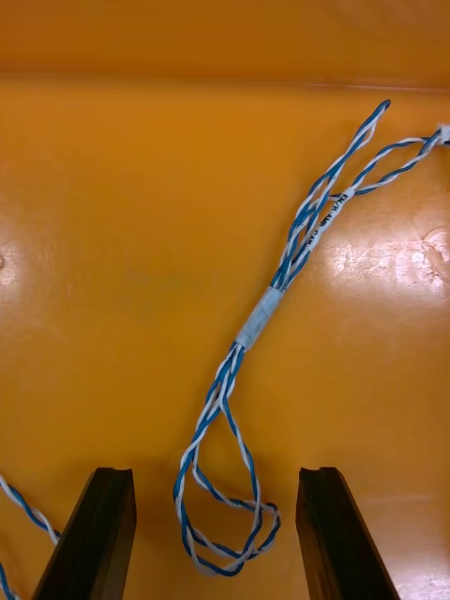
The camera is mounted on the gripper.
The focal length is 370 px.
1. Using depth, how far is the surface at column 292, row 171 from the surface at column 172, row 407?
around 3.2 in
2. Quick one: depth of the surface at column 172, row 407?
around 4.3 in
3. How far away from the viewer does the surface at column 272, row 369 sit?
around 4.5 in
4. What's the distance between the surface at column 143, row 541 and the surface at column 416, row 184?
around 5.5 in
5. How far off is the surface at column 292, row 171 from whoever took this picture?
around 4.6 in
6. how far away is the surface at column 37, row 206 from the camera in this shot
around 4.2 in
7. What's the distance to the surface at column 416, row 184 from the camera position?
around 4.8 in
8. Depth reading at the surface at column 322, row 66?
around 4.4 in
